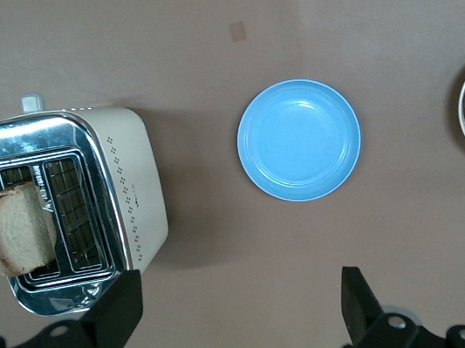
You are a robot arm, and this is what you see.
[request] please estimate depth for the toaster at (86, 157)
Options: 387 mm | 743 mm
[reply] 387 mm
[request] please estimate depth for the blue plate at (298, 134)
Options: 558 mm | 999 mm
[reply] 558 mm
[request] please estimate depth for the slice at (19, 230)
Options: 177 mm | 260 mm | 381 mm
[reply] 381 mm
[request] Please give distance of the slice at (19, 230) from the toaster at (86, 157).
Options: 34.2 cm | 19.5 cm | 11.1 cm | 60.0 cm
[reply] 11.1 cm
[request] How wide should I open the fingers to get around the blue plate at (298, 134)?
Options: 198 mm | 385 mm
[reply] 198 mm
